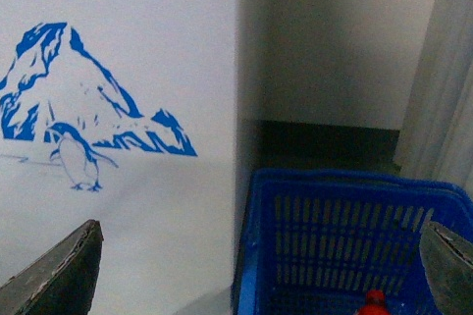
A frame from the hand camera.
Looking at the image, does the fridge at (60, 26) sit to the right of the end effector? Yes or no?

No.

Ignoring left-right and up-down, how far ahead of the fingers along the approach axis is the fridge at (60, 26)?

Still 9.6 in.

